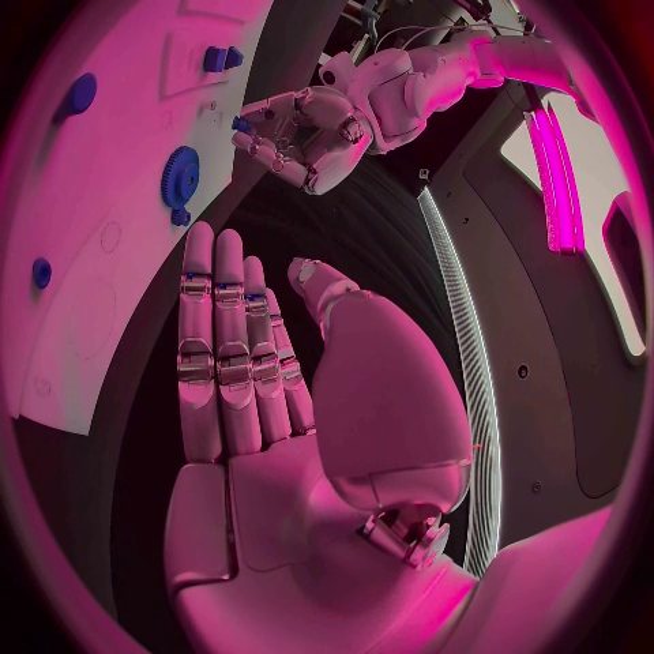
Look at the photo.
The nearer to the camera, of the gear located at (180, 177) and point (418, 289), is the gear located at (180, 177).
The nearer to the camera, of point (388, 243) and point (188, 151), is point (188, 151).
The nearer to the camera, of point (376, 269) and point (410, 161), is point (376, 269).
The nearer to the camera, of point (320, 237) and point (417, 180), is point (320, 237).
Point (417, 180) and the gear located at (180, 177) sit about 326 cm from each other.
